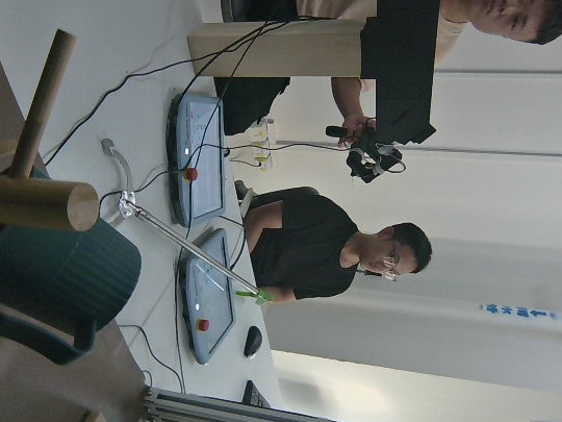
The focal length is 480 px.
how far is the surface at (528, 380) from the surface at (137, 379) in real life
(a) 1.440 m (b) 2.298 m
(b) 2.298 m
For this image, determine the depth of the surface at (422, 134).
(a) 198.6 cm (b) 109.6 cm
(b) 109.6 cm
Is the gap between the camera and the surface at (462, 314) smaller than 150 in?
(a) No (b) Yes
(b) Yes
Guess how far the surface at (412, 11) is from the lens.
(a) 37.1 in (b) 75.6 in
(a) 37.1 in
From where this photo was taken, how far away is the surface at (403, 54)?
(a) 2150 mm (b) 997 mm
(b) 997 mm
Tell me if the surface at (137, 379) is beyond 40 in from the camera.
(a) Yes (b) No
(b) No
